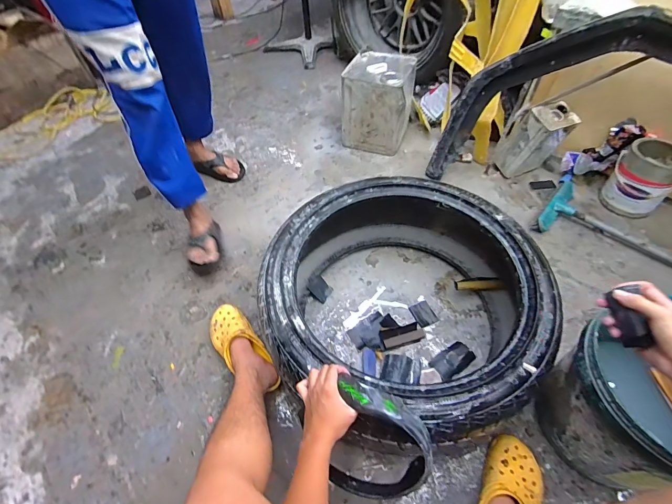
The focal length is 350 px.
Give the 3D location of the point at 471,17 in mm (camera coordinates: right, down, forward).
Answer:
(531, -923, 1394)

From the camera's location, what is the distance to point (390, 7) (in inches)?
69.55

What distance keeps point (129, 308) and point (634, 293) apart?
1.184m

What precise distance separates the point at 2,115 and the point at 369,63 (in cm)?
177.1

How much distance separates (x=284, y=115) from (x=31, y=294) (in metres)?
1.214

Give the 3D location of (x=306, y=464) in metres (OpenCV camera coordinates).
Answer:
(-0.044, 0.311, 0.520)

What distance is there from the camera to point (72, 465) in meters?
0.817

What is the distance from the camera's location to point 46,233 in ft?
4.205

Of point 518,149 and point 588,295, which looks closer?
point 588,295

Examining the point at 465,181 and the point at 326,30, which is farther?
the point at 326,30

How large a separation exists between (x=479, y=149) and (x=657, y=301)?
0.997 meters

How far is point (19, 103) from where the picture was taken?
173.7 centimetres

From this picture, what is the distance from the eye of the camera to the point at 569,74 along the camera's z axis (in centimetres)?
122.4

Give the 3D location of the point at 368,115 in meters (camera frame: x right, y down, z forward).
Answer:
(0.125, -0.531, 1.378)

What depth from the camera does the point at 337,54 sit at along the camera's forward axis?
2.058 m

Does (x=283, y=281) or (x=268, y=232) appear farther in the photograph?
(x=268, y=232)

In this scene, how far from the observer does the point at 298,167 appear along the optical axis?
1.434 metres

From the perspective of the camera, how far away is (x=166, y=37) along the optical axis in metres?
1.141

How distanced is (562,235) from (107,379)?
4.705 feet

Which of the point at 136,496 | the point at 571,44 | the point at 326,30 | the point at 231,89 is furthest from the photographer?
the point at 326,30

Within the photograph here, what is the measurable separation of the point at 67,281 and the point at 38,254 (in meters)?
0.201

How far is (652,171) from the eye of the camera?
1.077 meters

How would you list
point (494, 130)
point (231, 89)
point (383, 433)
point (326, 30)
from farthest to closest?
1. point (326, 30)
2. point (231, 89)
3. point (494, 130)
4. point (383, 433)
